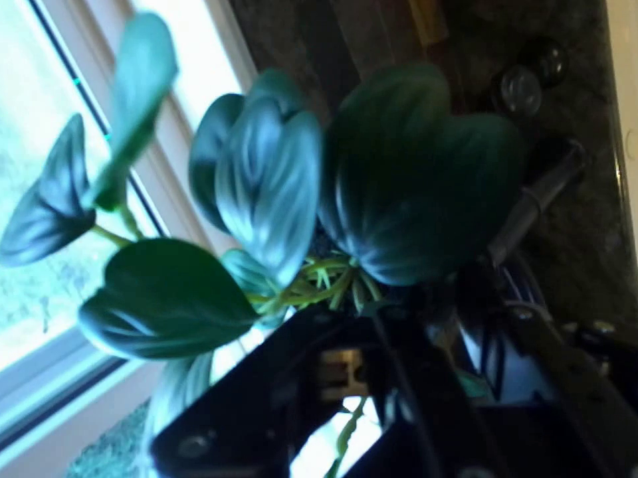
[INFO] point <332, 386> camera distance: 11.8 centimeters
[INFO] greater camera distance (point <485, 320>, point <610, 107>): Point <610, 107>
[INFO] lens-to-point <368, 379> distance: 12.0 centimeters
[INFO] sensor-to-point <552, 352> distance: 9.9 centimeters
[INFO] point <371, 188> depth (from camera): 13.4 centimeters
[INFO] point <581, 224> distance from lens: 49.9 centimeters
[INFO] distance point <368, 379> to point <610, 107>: 42.5 centimeters
